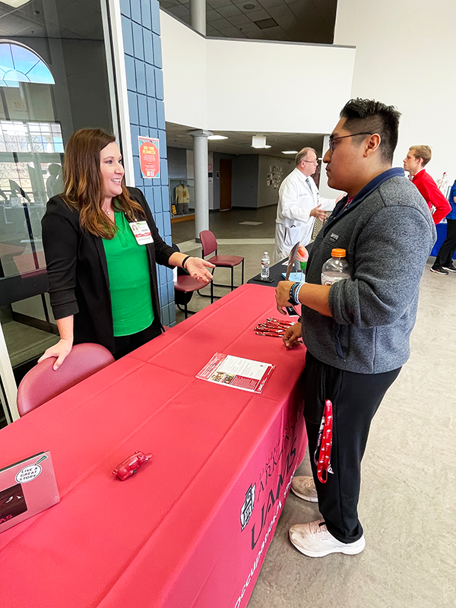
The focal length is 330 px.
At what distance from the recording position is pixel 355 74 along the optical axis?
21.3 ft

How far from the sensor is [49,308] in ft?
9.37

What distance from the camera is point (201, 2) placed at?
604cm

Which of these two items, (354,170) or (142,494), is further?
(354,170)

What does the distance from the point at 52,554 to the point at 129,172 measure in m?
2.39

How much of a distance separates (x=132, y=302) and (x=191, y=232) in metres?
8.00

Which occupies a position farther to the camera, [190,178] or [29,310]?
[190,178]

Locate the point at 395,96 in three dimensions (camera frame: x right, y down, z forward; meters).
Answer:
(3.18, -3.93, 6.36)

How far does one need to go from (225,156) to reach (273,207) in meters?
3.72

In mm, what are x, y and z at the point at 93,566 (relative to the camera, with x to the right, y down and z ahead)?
(-251, 489, 623)

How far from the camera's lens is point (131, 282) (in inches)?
59.3

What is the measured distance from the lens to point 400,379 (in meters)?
2.64

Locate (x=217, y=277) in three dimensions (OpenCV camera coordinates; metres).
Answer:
(-0.16, -0.43, 5.32)

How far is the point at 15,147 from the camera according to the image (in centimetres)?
226

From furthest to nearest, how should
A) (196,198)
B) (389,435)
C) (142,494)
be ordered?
(196,198) > (389,435) > (142,494)

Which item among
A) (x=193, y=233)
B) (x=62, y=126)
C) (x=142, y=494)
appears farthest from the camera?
(x=193, y=233)

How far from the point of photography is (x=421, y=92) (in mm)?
6184

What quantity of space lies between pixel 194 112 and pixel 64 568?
23.5ft

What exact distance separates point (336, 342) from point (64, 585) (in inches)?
32.0

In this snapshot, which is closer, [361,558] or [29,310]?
[361,558]

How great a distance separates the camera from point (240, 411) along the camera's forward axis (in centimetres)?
104

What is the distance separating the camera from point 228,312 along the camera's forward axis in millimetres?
1854

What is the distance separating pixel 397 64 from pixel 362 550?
7715mm
